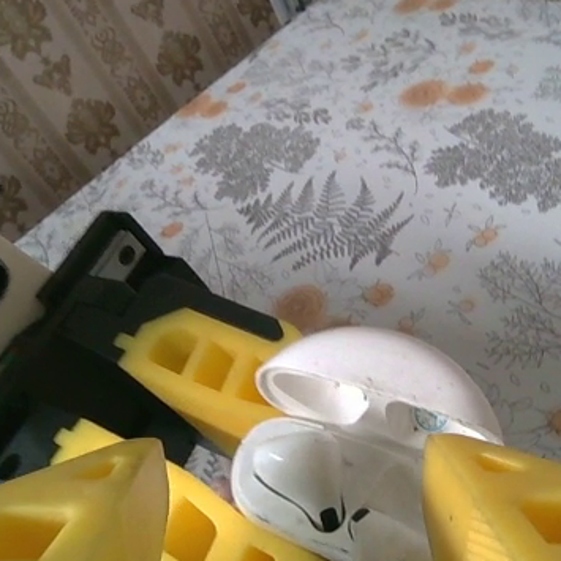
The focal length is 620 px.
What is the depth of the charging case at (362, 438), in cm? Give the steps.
Actual span ~ 4.3 cm
Endpoints: (306, 547), (415, 339)
Span in pixels = sqrt((415 - 306)**2 + (547 - 339)**2) = 235 px
Distance from the camera = focal length * actual span / span in pixels = 620 * 4.3 / 235 = 11.3 cm
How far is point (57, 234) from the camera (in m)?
0.625
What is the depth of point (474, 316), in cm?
36.2
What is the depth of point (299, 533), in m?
0.112
